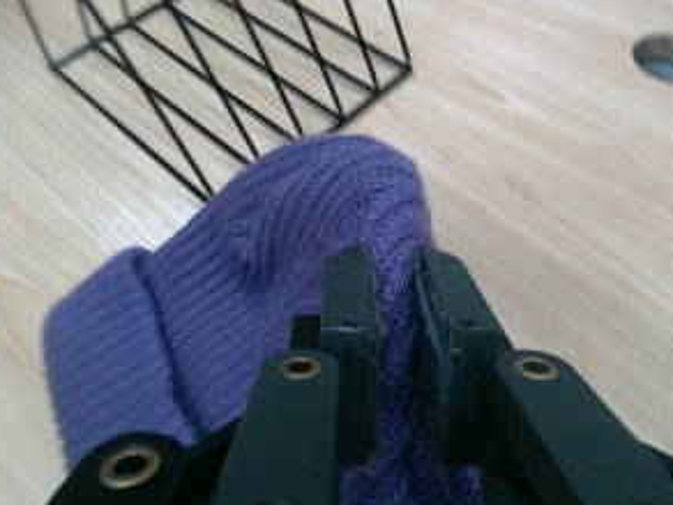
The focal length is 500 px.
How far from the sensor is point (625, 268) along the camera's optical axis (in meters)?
0.248

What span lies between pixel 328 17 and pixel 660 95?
22.5 centimetres

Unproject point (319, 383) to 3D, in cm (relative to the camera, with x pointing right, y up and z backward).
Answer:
(-0.2, -1.7, -6.5)

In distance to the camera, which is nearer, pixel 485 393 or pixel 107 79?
pixel 485 393

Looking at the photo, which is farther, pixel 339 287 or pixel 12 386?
pixel 12 386

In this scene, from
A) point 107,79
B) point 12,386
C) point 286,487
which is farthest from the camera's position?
point 107,79

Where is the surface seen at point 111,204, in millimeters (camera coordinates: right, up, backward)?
(-127, 27, -285)

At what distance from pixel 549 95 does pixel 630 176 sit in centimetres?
7.2

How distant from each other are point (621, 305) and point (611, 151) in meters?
0.099

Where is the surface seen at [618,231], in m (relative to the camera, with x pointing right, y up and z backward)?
(0.148, 0.011, -0.258)

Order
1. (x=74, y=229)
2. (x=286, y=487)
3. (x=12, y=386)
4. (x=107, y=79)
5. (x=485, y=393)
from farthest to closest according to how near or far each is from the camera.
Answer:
(x=107, y=79)
(x=74, y=229)
(x=12, y=386)
(x=485, y=393)
(x=286, y=487)

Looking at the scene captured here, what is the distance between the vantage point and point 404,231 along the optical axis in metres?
0.115

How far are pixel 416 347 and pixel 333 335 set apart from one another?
0.082ft

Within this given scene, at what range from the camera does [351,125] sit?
1.003 feet

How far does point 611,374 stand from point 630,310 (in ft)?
0.117

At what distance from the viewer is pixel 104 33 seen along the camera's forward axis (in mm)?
363

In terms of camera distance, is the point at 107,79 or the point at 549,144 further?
the point at 107,79

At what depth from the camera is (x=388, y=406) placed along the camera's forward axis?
0.303ft

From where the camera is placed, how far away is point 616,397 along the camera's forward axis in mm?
216

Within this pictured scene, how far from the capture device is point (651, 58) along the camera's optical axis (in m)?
0.325

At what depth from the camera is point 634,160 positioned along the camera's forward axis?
281 mm

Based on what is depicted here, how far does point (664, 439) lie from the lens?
0.207m
